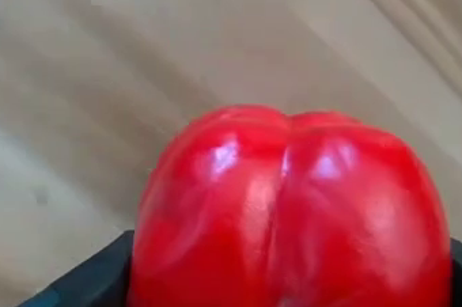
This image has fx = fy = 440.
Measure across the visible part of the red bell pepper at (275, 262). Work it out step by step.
True size ~ 6.1 cm
Edge pixels: (133, 262), (449, 262)
Apparent size = 449 - 133 = 316 px
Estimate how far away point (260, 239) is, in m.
0.078
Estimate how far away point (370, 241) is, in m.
0.078
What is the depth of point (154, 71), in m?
0.142
